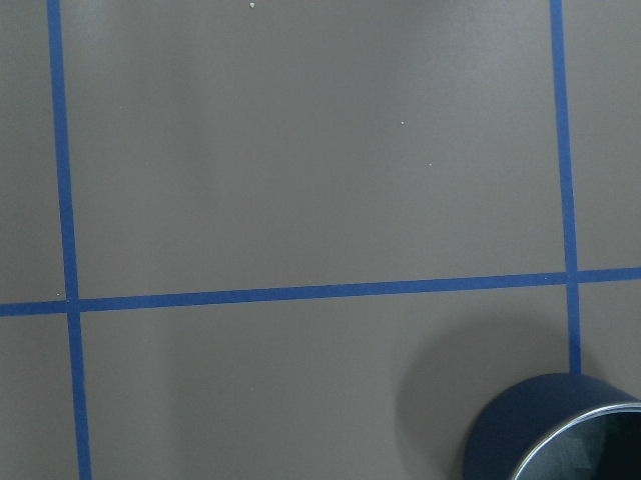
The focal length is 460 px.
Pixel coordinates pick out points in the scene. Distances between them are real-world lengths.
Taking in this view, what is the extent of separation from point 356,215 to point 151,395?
218 millimetres

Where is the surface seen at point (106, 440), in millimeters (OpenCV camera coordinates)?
(-171, 160, 372)

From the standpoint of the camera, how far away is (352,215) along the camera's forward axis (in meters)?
0.37

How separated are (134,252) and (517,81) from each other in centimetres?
33.5

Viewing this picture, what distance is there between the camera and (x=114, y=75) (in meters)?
0.36

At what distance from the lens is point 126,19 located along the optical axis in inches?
14.26

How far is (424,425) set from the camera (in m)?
0.38

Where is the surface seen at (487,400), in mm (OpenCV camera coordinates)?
(137, 130, 381)

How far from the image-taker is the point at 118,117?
1.196 ft

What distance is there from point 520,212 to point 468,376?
140 millimetres

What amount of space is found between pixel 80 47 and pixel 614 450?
1.762 feet

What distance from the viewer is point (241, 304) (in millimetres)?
372

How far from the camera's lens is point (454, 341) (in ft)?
1.24

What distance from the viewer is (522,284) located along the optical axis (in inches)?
14.91

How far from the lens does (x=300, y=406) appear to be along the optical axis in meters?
0.38

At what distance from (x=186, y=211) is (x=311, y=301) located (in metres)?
0.12

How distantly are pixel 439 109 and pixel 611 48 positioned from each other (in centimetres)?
15.0

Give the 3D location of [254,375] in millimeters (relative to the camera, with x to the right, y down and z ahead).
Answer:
(-53, 108, 374)
